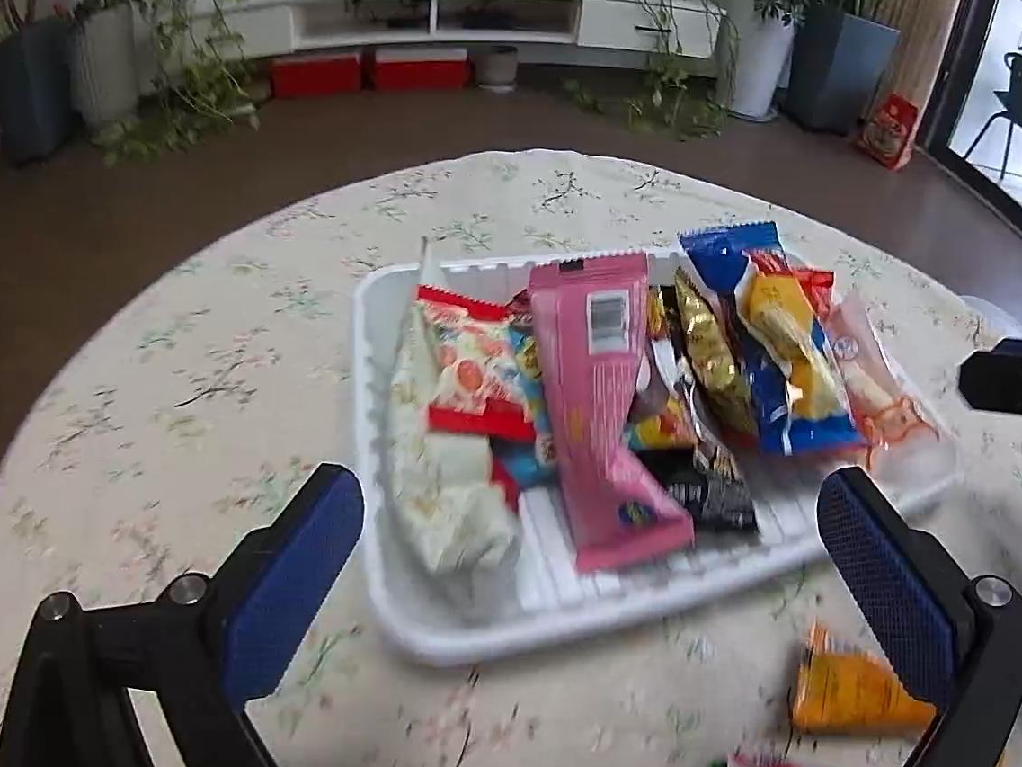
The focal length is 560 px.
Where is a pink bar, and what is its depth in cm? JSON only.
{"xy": [596, 420], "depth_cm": 17.7}
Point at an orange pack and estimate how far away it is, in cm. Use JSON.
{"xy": [848, 691], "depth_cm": 14.5}
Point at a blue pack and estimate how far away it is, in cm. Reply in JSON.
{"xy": [773, 350], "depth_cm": 23.0}
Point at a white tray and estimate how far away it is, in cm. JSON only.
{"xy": [391, 601], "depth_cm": 13.9}
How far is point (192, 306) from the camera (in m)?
0.254
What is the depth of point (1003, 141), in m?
2.092
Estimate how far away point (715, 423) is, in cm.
22.2
